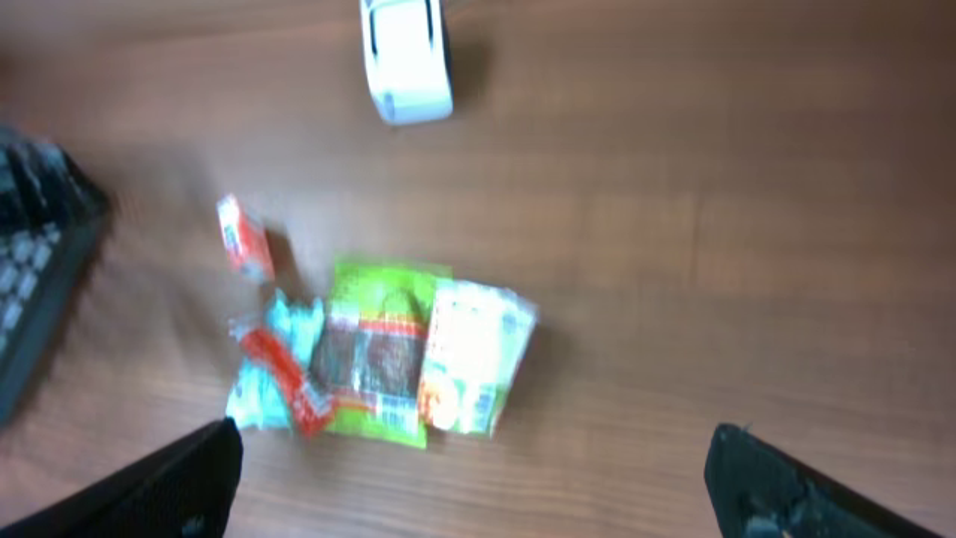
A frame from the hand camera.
- If the end effector travels 0.2 m straight along where it's pointed, does it stop short of the barcode near (396, 410)?
- Yes
- If the gripper were to line up with the barcode near (396, 410), would it shift left or right?
- Left
